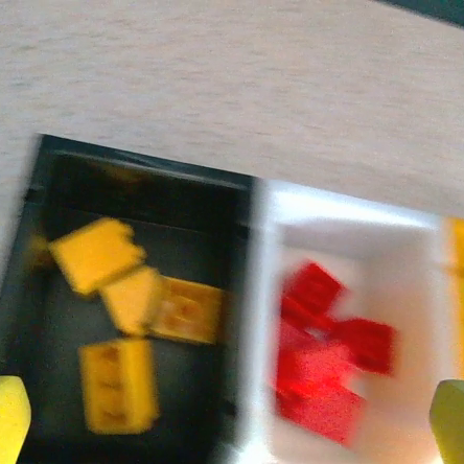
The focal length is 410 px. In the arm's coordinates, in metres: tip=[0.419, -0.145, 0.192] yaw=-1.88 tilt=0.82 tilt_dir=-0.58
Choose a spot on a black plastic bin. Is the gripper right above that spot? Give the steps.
Black plastic bin: at (186, 211)
Spot straight below the gripper: (152, 386)
Gap right in the picture ≈ 0.012 m
Gap up in the picture ≈ 0.105 m
Picture right, in the arm's axes = (cos(yaw), sin(yaw)) = (cos(-1.88), sin(-1.88)) = (-0.304, -0.953)
Picture up, in the arm's axes = (-sin(yaw), cos(yaw)) = (0.953, -0.304)
Move = gap right × picture right + gap up × picture up = 0.012 × (-0.304, -0.953) + 0.105 × (0.953, -0.304) = (0.096, -0.043) m
Goal = tip + move = (0.419, -0.145) + (0.096, -0.043) = (0.515, -0.188) m
Length of the move = √(0.096² + (-0.043)²) = 0.105 m
Lined up (within 0.02 m)? 0.105 ≥ 0.02, so no
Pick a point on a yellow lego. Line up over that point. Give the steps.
Yellow lego: at (116, 368)
Spot straight below the gripper: (152, 386)
Gap right in the picture ≈ -0.024 m
Gap up in the picture ≈ 0.010 m
Picture right, in the arm's axes = (cos(yaw), sin(yaw)) = (cos(-1.88), sin(-1.88)) = (-0.304, -0.953)
Picture up, in the arm's axes = (-sin(yaw), cos(yaw)) = (0.953, -0.304)
Move = gap right × picture right + gap up × picture up = -0.024 × (-0.304, -0.953) + 0.010 × (0.953, -0.304) = (0.017, 0.020) m
Goal = tip + move = (0.419, -0.145) + (0.017, 0.020) = (0.436, -0.125) m
Length of the move = √(0.017² + 0.020²) = 0.026 m
Lined up already (within 0.02 m)? 0.026 ≥ 0.02, so no
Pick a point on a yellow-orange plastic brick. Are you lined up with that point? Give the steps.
Yellow-orange plastic brick: at (95, 253)
Spot straight below the gripper: (152, 386)
Gap right in the picture ≈ -0.040 m
Gap up in the picture ≈ 0.074 m
Picture right, in the arm's axes = (cos(yaw), sin(yaw)) = (cos(-1.88), sin(-1.88)) = (-0.304, -0.953)
Picture up, in the arm's axes = (-sin(yaw), cos(yaw)) = (0.953, -0.304)
Move = gap right × picture right + gap up × picture up = -0.040 × (-0.304, -0.953) + 0.074 × (0.953, -0.304) = (0.083, 0.016) m
Goal = tip + move = (0.419, -0.145) + (0.083, 0.016) = (0.502, -0.129) m
Length of the move = √(0.083² + 0.016²) = 0.085 m
Lined up (within 0.02 m)? 0.085 ≥ 0.02, so no
